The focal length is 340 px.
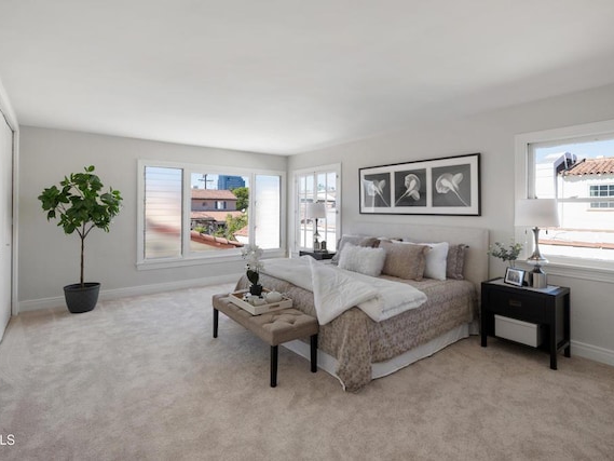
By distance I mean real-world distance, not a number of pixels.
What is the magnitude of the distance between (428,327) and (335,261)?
73.3 inches

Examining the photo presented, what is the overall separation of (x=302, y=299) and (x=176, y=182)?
3.59 meters

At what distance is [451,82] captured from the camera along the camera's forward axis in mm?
2945

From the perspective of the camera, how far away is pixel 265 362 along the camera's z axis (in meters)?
3.01

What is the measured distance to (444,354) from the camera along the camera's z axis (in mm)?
3147

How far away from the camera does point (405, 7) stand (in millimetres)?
1893

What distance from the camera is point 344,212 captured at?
556 cm

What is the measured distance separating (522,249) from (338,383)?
2363 mm

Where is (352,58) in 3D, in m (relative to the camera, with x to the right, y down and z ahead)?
(0.34, -1.27, 2.53)

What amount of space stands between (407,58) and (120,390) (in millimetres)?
3242

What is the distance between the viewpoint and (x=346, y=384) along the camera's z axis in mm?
2502

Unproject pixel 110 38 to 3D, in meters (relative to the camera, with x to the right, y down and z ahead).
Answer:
(-1.30, -1.27, 2.30)

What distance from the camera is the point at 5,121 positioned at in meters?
3.76

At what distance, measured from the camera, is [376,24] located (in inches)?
81.6

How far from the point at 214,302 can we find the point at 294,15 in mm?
2633

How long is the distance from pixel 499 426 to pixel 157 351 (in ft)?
9.31

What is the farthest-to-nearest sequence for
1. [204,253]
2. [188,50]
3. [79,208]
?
[204,253] → [79,208] → [188,50]

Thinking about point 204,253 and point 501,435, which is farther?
point 204,253

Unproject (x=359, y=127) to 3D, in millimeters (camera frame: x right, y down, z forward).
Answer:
(711, -1370, 4560)

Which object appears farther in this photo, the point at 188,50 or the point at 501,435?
the point at 188,50

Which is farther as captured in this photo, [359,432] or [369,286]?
[369,286]

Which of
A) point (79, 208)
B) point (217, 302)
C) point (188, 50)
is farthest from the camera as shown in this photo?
point (79, 208)

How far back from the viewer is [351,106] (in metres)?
3.65
